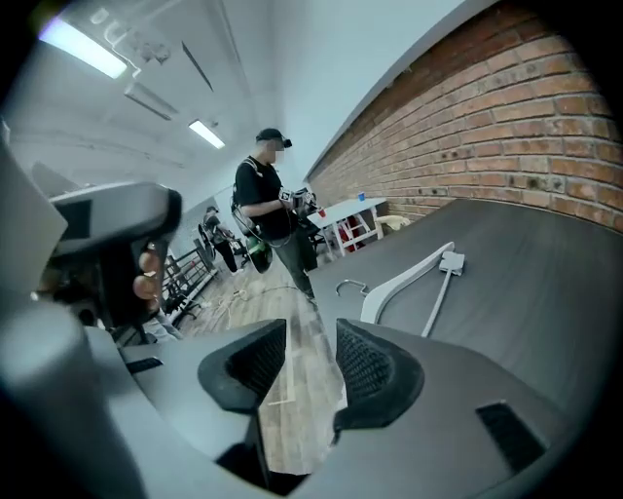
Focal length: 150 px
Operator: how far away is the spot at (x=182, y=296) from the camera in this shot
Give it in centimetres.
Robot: ~227.6 cm
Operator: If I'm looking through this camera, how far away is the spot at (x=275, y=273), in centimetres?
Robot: ~254.3 cm
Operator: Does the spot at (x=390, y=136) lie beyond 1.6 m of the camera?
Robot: No
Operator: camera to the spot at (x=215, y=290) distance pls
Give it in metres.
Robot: ~2.886 m
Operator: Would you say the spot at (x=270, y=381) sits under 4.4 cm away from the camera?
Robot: No
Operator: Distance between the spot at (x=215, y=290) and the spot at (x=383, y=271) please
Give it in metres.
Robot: ~3.513 m
